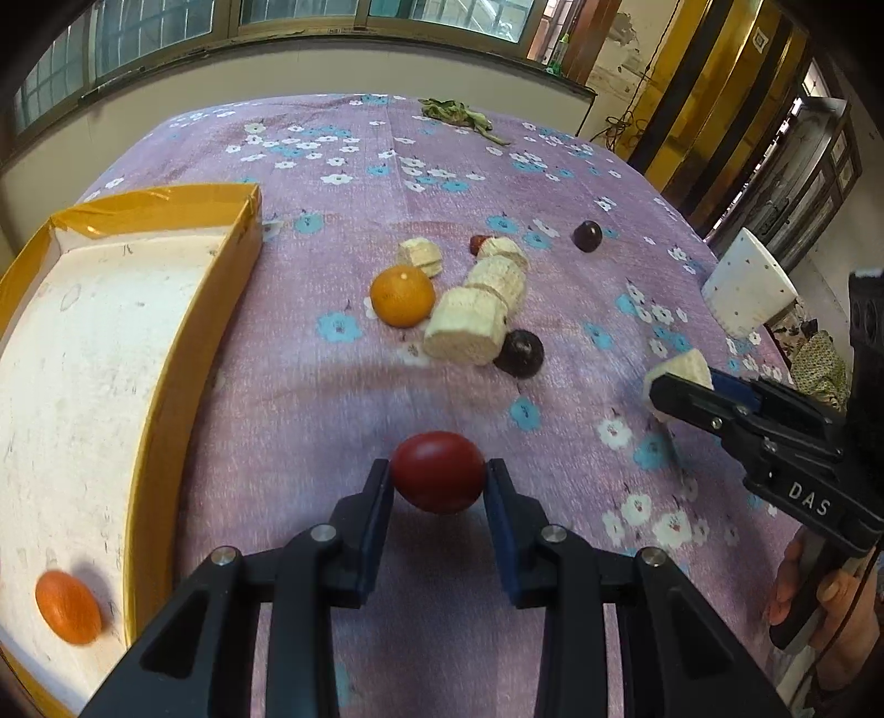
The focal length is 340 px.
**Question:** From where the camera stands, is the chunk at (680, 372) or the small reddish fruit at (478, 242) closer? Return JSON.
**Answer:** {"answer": "chunk"}

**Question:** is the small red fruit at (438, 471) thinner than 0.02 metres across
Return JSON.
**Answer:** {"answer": false}

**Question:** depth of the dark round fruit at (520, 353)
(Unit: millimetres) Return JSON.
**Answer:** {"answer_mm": 163}

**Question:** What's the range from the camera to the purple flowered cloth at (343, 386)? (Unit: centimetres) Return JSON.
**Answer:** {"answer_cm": 15.1}

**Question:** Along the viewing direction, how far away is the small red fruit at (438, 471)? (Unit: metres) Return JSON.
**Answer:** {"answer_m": 0.105}

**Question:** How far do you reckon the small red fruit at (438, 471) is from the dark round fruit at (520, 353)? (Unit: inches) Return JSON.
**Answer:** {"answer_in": 3.2}

